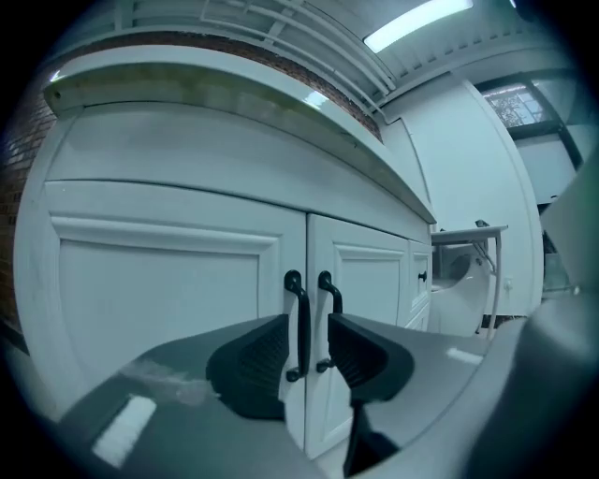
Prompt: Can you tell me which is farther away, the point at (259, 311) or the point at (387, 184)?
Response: The point at (387, 184)

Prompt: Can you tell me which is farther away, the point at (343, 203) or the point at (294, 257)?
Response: The point at (343, 203)

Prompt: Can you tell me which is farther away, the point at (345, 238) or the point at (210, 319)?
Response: The point at (345, 238)

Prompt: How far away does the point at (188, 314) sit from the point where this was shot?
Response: Roughly 10 cm

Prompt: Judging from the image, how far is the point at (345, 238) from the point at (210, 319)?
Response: Roughly 17 cm

